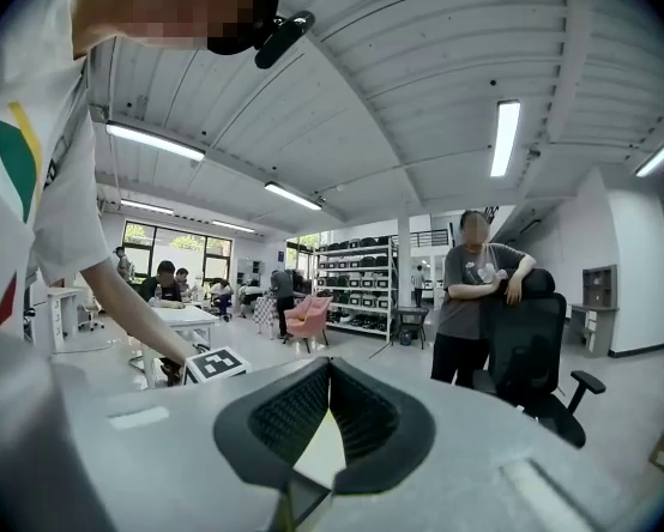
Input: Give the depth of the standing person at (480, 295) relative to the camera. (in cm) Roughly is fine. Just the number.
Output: 86
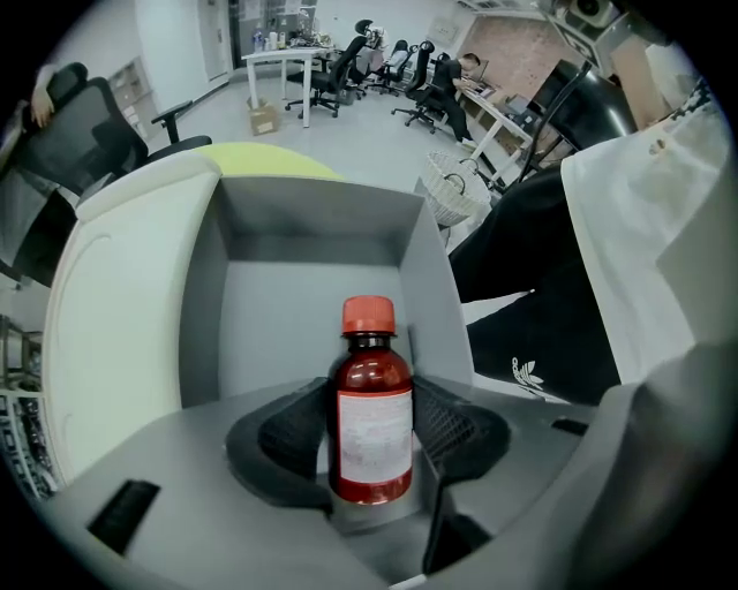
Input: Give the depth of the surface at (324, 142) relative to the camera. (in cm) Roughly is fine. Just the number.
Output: 128
